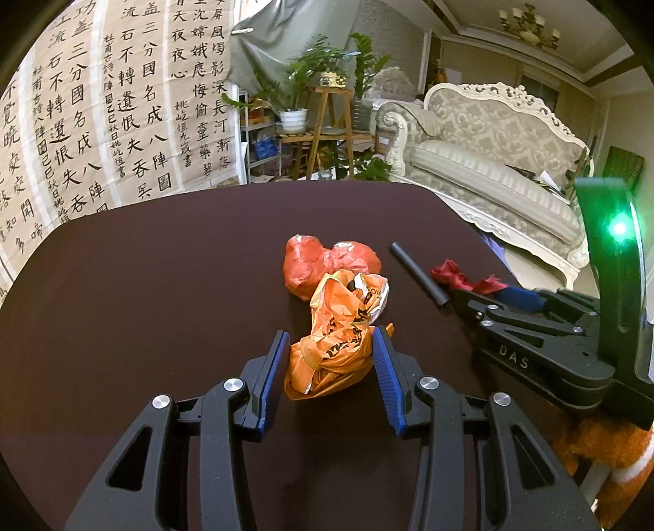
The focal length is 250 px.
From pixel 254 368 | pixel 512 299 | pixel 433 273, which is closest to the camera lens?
pixel 254 368

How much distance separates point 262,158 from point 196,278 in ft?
4.793

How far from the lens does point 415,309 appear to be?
19.8 cm

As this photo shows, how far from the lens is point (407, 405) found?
0.068 m

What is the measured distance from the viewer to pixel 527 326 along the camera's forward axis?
0.106 meters

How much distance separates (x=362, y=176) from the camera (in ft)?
4.905

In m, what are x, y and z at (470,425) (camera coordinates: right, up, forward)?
(0.045, -0.048, 0.060)

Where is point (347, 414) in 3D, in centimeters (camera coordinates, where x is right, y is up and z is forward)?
(1.0, -8.4, 13.4)

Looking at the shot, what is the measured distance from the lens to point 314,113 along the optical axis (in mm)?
1164

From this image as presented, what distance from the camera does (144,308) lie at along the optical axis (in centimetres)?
17.5

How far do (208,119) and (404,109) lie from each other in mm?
1223

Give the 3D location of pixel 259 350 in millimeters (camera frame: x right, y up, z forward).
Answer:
(-48, -51, 162)

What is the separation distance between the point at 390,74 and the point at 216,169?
3157 mm

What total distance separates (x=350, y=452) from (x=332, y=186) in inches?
13.44

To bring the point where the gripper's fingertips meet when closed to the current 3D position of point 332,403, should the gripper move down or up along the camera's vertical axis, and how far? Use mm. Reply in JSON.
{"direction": "down", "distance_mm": 44}

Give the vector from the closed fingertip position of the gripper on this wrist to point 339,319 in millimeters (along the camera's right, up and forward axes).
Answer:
(5, 13, -10)

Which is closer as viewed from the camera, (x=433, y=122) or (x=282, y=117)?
(x=282, y=117)

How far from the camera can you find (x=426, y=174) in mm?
1500

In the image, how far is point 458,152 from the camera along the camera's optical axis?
1320 millimetres

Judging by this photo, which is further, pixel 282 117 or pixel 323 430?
pixel 282 117

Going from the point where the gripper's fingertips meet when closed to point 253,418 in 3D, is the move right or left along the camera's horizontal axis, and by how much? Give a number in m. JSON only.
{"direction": "left", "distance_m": 0.023}

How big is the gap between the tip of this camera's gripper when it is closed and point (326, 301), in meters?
0.022

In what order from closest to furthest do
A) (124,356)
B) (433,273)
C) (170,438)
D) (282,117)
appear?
(170,438)
(124,356)
(433,273)
(282,117)

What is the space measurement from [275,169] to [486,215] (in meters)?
1.443

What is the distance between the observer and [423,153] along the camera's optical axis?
141.8 centimetres

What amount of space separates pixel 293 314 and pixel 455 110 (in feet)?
7.399
